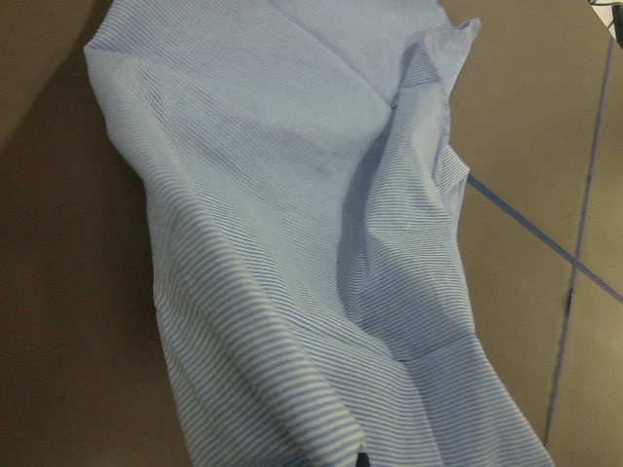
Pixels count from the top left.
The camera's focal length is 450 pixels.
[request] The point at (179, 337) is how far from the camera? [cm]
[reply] 19.2 centimeters
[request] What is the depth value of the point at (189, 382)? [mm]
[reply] 185 millimeters
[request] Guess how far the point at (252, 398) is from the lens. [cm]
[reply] 17.0 centimeters
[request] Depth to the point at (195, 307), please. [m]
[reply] 0.188 meters
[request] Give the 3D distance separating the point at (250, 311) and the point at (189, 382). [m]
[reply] 0.040 meters
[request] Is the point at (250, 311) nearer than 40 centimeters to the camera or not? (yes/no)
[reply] Yes
